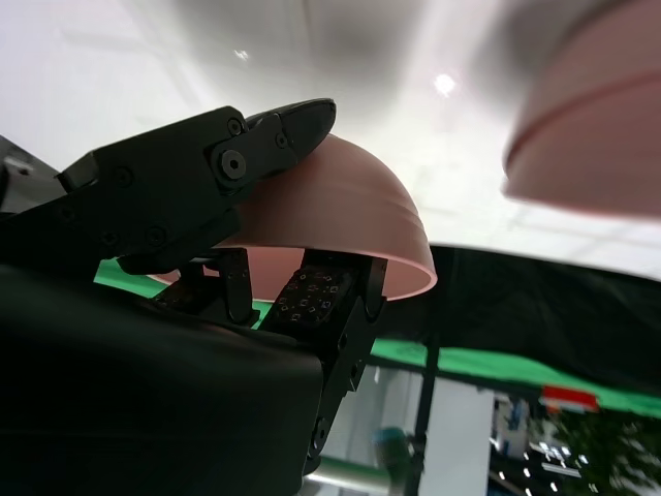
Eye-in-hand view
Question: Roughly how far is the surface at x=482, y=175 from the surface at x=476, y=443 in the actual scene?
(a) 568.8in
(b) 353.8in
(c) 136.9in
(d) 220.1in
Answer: (c)

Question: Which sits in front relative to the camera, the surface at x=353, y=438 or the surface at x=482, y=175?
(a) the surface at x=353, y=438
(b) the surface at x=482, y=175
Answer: (b)

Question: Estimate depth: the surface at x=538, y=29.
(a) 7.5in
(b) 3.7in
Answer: (a)

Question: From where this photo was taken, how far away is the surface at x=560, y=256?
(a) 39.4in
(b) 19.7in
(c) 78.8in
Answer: (b)

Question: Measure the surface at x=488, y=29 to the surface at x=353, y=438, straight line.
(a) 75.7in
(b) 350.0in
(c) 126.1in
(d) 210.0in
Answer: (a)

